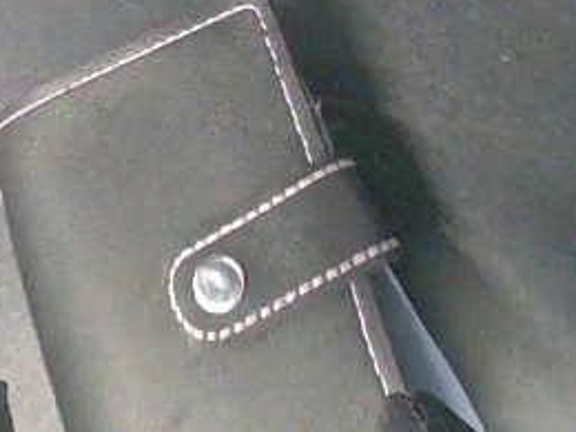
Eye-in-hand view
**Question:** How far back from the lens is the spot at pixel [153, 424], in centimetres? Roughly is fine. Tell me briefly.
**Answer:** The spot at pixel [153, 424] has a depth from the camera of 17 cm.

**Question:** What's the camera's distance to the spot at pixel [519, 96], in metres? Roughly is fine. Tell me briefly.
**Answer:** The spot at pixel [519, 96] sits 0.16 m from the camera.

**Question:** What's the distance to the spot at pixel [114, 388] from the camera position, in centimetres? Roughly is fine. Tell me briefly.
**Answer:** Measured from the camera, the spot at pixel [114, 388] is 17 cm away.

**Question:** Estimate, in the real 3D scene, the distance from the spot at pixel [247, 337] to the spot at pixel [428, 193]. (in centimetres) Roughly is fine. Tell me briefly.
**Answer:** Straight-line distance, the spot at pixel [247, 337] to the spot at pixel [428, 193]: 4 cm.

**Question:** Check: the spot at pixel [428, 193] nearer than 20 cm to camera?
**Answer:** yes

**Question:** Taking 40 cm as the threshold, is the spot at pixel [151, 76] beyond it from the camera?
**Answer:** no

